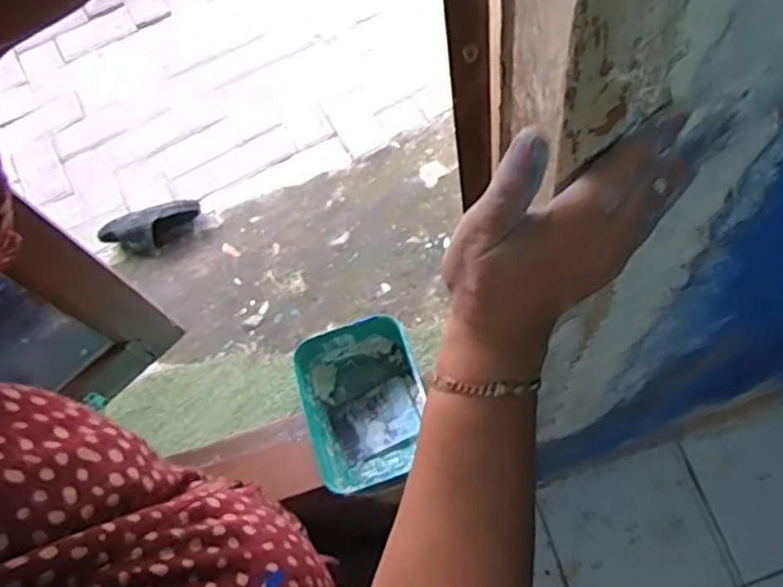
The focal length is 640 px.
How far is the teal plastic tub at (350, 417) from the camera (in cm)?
78.4
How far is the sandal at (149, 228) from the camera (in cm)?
149.2
